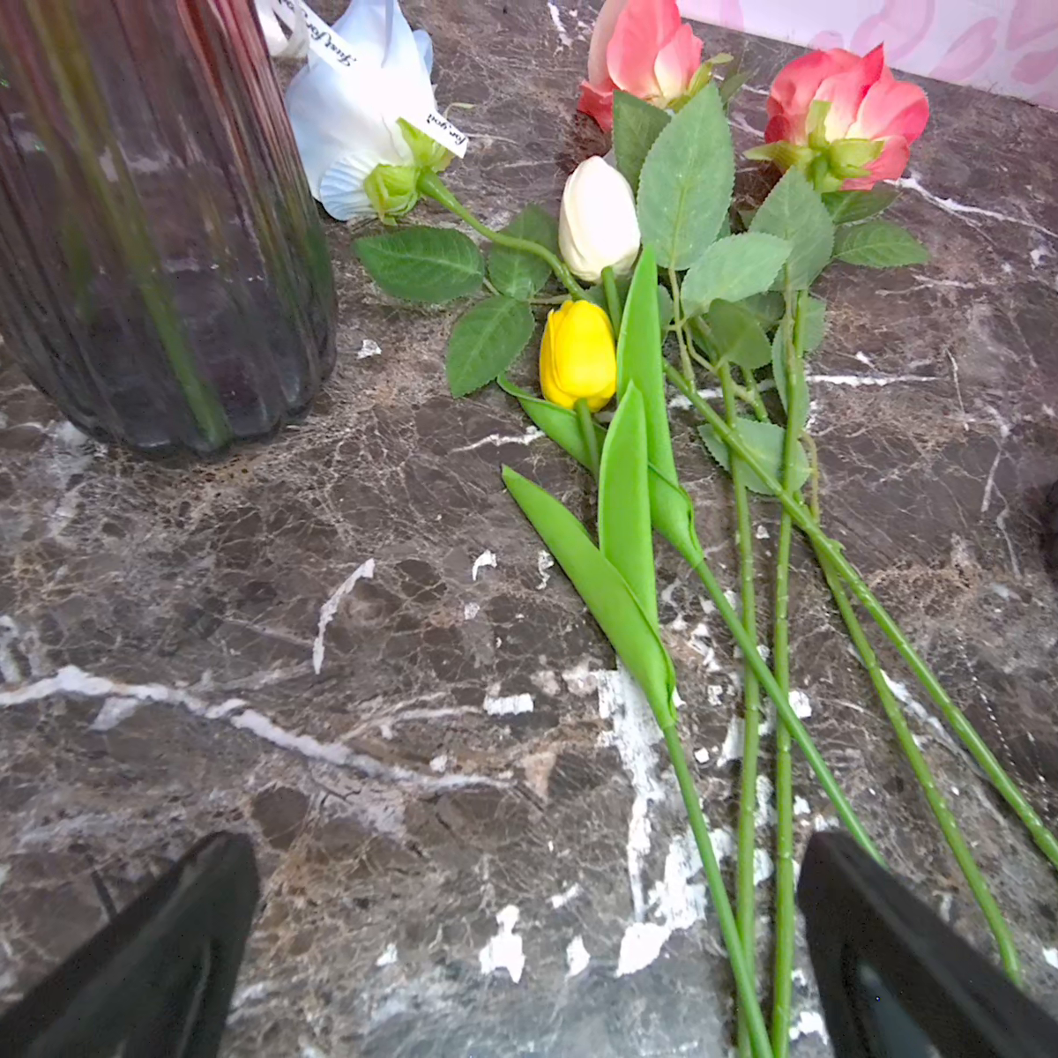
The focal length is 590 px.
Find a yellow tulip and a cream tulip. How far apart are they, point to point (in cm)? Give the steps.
Yellow tulip: at (577, 353), depth ≈ 24.6 cm
Cream tulip: at (599, 219), depth ≈ 26.7 cm
Gap in the image plane ≈ 6.4 cm
Depth gap = 26.7 - 24.6 = 2.1 cm
Straight-line distance = √(gap in the image plane² + depth gap²) = √(6.4² + 2.1²) = 6.7 cm
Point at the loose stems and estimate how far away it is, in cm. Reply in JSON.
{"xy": [773, 689], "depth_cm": 22.8}
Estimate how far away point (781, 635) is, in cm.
24.4
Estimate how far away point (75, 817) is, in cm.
17.3
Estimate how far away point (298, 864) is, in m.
0.182
